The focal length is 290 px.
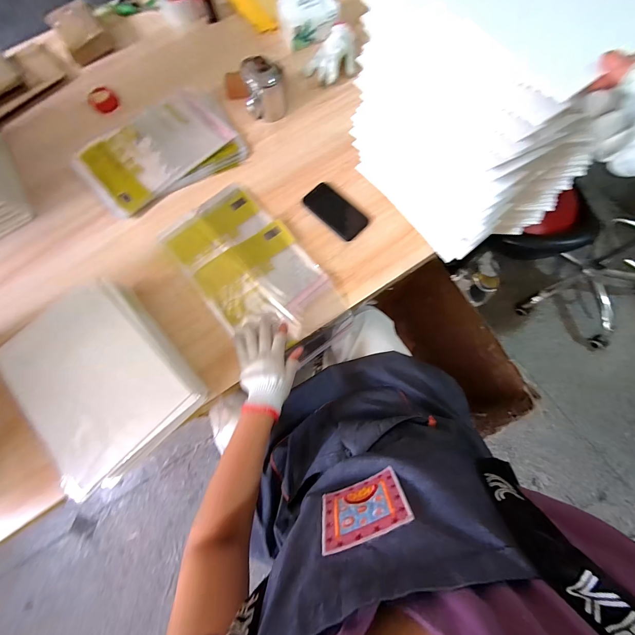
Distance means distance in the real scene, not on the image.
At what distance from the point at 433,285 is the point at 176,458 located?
1289 mm

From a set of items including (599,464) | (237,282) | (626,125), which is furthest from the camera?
(599,464)

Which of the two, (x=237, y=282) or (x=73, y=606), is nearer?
(x=237, y=282)

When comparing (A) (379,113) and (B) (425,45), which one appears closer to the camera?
(B) (425,45)

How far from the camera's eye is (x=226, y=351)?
591mm

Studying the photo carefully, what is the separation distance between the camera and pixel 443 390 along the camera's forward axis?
0.55m

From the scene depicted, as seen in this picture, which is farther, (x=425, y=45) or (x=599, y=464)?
(x=599, y=464)

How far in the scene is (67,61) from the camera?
2.474 ft

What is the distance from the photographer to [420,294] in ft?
3.55

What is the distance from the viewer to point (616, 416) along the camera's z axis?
1268mm

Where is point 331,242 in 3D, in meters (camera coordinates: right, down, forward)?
(0.031, -0.164, 0.628)

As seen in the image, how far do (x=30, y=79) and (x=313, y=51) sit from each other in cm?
73.7

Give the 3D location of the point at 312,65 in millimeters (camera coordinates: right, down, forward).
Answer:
(-14, -639, 733)

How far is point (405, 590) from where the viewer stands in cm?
18.1

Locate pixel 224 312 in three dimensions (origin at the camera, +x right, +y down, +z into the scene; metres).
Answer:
(-0.189, -0.010, 0.589)

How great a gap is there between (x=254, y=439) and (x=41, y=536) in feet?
4.42

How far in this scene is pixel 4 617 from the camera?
1.10m

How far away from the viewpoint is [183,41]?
787 millimetres

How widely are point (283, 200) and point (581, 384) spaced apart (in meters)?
1.57

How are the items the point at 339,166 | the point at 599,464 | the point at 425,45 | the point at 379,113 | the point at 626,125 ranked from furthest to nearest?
the point at 599,464 > the point at 339,166 > the point at 379,113 > the point at 425,45 > the point at 626,125

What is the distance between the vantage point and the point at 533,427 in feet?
4.12

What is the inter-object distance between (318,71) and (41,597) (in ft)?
6.74

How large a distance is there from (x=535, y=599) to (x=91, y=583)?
1603mm
